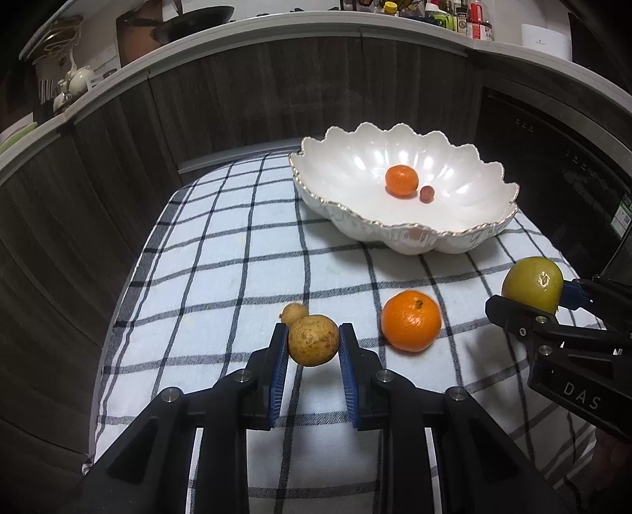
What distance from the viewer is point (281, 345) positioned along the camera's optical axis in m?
0.096

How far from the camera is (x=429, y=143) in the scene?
1.064ft

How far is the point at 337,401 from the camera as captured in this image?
0.150 meters

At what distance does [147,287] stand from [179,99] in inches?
22.98

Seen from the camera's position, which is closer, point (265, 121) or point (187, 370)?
point (187, 370)

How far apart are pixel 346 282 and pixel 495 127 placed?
2.409 feet

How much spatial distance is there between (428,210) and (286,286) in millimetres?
200

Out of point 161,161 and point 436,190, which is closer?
point 436,190

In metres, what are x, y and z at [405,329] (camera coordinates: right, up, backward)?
(0.063, -0.041, -0.153)

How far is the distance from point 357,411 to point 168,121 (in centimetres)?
78.7

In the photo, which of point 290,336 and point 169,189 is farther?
point 169,189

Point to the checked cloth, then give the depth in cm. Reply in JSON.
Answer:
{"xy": [221, 276], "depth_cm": 23.5}

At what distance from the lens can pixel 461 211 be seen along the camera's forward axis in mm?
268

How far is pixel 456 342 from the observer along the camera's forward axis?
166 mm

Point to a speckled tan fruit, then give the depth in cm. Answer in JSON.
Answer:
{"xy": [313, 341], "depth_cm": 10.6}

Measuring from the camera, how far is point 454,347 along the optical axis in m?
0.164

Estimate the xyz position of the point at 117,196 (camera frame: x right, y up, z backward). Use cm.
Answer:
(-71.4, 26.7, -65.0)

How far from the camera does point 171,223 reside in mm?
307

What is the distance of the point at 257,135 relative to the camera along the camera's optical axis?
0.615 meters
